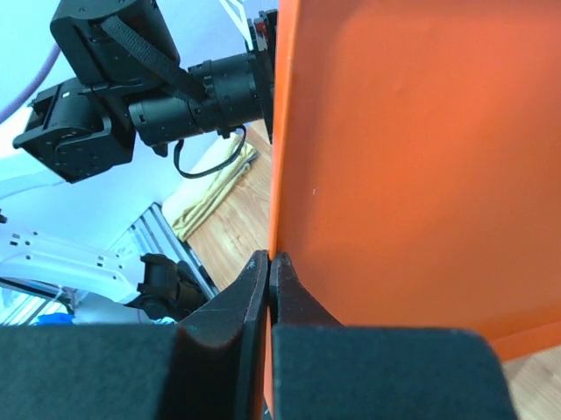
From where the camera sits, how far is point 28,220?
0.76 meters

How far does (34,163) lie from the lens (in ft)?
1.06

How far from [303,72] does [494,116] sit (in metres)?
0.09

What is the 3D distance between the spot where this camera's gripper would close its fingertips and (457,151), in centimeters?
9.2

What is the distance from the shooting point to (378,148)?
0.15m

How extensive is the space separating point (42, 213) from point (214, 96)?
2.112 feet

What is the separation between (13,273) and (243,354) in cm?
53.0

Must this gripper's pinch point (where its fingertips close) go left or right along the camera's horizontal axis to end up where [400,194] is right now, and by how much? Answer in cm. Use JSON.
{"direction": "right", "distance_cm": 5.5}

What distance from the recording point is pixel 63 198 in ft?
2.54

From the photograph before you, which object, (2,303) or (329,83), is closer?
(329,83)

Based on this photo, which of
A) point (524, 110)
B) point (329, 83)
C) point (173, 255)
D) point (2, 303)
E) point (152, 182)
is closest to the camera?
point (329, 83)

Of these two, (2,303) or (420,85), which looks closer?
(420,85)

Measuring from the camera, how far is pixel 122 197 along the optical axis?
2.787 ft

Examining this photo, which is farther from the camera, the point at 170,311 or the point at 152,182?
the point at 152,182

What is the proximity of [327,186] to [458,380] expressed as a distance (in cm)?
12.1

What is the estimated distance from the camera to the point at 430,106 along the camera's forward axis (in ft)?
0.48

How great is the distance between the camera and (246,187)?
0.77 metres

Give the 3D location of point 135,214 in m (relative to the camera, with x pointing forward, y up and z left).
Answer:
(0.892, -0.011, 0.341)

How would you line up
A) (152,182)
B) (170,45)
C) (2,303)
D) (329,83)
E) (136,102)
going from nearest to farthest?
(329,83)
(170,45)
(136,102)
(152,182)
(2,303)

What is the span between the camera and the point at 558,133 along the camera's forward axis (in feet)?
0.58

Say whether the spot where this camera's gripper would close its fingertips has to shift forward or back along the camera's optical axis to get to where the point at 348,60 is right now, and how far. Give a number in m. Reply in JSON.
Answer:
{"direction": "back", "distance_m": 0.022}

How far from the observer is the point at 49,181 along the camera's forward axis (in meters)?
0.34

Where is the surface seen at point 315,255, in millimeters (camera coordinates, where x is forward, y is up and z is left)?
(163, -19, -15)

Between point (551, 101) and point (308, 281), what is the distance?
138mm

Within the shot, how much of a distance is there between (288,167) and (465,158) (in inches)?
3.33

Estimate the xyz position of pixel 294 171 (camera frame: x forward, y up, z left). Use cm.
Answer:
(14.0, 1.4, -0.5)

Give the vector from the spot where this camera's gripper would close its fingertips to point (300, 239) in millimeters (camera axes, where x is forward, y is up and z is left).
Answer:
(7, 7, -11)
